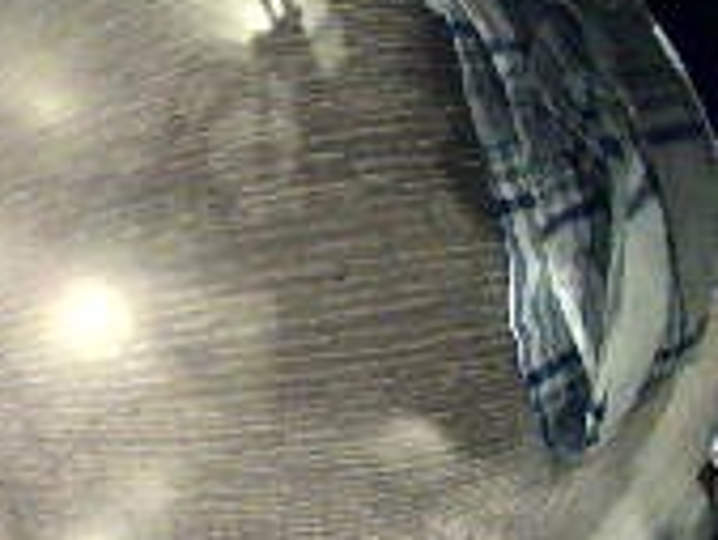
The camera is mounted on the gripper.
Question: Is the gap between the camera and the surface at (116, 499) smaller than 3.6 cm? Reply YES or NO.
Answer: NO.

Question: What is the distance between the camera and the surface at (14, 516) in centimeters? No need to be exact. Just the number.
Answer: 4

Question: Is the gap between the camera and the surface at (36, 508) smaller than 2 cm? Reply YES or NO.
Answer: NO.

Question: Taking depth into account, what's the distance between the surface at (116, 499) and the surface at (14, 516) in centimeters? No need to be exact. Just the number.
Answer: 5

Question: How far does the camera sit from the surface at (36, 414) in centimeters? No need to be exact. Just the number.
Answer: 4

